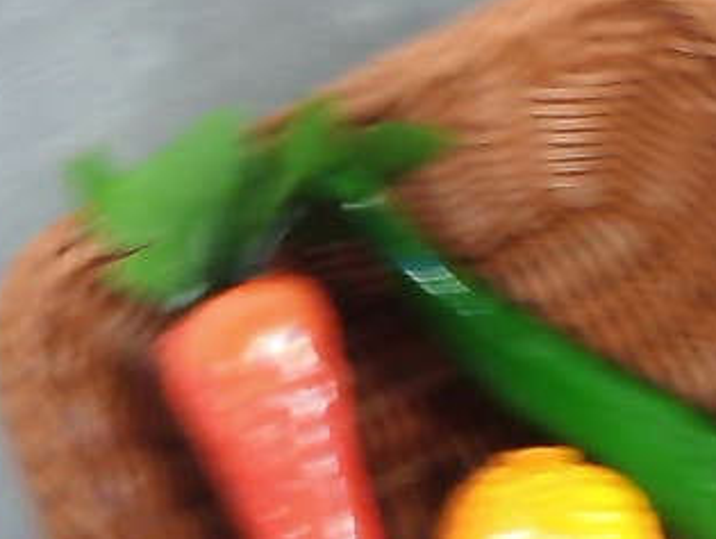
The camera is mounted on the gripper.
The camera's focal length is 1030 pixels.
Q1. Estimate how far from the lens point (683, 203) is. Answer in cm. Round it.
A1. 27 cm

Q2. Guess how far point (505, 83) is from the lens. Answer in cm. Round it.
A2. 26 cm

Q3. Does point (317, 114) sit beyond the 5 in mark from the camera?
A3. Yes

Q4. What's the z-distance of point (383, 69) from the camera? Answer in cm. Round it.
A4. 25 cm

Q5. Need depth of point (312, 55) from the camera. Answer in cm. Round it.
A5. 33 cm

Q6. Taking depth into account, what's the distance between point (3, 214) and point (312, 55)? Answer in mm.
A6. 108 mm

